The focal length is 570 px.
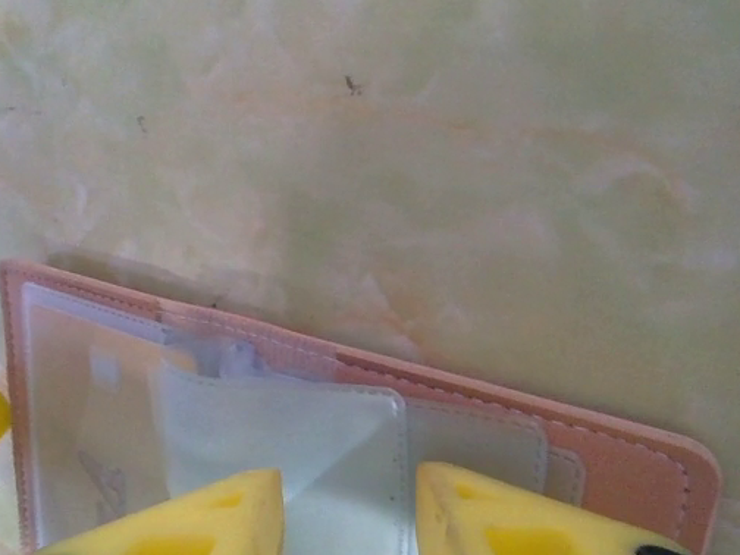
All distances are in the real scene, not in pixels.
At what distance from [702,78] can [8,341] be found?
0.553 feet

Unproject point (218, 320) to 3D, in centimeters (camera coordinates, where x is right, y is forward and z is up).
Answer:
(-3.1, 11.4, -0.9)

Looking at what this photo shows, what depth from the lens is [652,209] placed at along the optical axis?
0.259 ft

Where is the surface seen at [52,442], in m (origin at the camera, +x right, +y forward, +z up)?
(-0.087, 0.151, -0.045)

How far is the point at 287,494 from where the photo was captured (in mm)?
111

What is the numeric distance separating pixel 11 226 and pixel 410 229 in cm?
12.0

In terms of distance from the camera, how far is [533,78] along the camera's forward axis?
3.27 inches

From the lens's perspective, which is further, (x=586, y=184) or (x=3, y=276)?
(x=3, y=276)

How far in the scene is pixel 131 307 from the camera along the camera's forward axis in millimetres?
123

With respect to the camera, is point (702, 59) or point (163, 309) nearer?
point (702, 59)

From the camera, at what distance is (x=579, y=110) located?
8.1cm

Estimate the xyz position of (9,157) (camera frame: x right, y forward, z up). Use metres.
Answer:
(-0.097, 0.147, 0.032)

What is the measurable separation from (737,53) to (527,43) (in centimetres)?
2.6

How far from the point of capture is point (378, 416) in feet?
0.33

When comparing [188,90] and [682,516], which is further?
[188,90]

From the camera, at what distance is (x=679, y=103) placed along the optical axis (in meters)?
0.07

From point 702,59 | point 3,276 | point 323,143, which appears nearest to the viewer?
point 702,59

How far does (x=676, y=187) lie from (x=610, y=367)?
27 millimetres

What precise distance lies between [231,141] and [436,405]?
0.208ft

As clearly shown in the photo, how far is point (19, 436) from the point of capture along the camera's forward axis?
0.16 metres

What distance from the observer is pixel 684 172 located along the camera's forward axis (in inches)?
3.01

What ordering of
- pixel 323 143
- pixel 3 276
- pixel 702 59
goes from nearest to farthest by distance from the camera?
1. pixel 702 59
2. pixel 323 143
3. pixel 3 276

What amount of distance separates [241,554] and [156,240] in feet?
0.26
